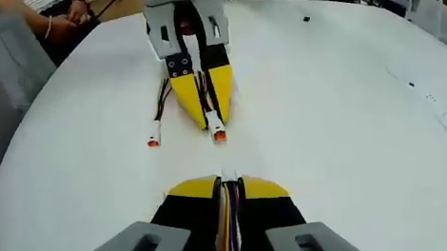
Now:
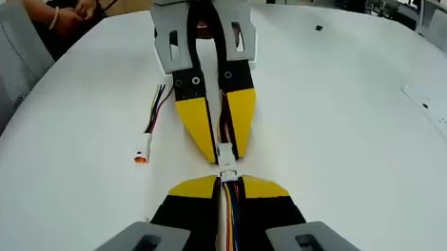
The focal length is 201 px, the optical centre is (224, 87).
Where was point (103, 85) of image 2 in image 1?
[108, 83]
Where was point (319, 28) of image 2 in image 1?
[306, 19]
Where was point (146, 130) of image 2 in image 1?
[155, 118]
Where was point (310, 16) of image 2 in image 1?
[298, 9]
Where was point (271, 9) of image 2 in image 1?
[260, 4]
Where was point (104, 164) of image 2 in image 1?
[118, 151]
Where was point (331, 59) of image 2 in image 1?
[319, 47]
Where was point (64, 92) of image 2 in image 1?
[70, 93]
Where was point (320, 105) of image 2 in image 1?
[309, 87]
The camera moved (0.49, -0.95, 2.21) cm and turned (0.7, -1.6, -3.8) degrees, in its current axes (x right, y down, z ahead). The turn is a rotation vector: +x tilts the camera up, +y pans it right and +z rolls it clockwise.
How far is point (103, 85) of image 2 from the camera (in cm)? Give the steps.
In image 1: (108, 83)
Lens distortion: too large to triangulate
Estimated depth ≈ 22.0 cm
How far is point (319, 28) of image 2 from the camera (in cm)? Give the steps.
In image 1: (306, 19)
Lens distortion: too large to triangulate
Estimated depth ≈ 38.5 cm
